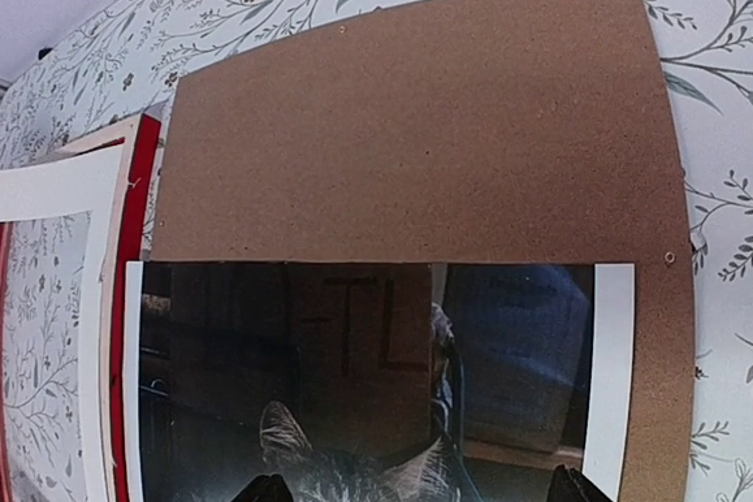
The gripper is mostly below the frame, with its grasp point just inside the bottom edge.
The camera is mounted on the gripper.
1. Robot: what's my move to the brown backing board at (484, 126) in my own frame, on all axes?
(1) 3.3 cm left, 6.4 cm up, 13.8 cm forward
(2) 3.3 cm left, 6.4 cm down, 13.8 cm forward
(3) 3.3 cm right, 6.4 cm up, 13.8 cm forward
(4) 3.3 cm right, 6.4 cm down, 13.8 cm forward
3
